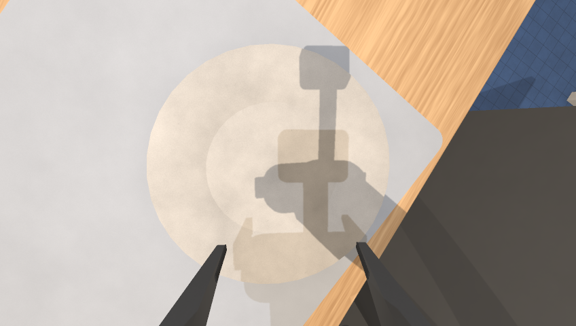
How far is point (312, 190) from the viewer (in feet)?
0.879

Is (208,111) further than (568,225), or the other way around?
(568,225)

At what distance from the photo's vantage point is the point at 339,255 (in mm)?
270

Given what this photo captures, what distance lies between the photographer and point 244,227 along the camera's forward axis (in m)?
0.264

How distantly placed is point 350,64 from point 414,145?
0.108 m

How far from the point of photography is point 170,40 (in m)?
0.233

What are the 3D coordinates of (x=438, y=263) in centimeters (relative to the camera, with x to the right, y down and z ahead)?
(36.2, 24.3, 64.4)

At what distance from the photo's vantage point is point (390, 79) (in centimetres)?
26.7

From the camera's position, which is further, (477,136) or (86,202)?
(477,136)

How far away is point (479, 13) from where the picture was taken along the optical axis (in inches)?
10.62

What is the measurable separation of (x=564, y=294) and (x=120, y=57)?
67.6 centimetres

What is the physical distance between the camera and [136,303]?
10.38 inches

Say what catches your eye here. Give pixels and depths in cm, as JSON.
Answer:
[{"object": "plate", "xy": [268, 163], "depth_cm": 25.7}]

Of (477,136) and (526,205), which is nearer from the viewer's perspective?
(526,205)

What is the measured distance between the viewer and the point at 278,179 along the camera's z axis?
261 millimetres

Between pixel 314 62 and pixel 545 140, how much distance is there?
611mm

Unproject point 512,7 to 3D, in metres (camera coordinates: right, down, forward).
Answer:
(0.230, -0.159, 0.274)
